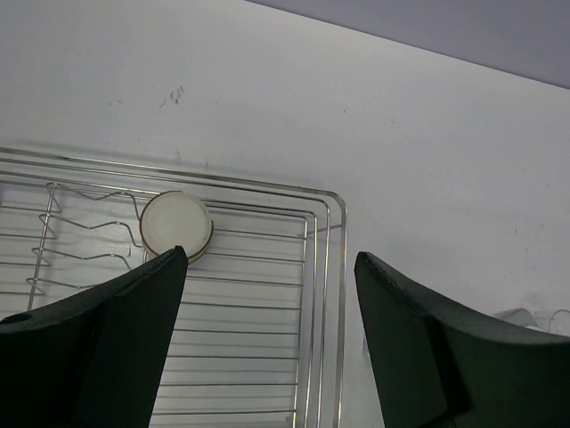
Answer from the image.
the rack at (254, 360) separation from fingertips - 13 inches
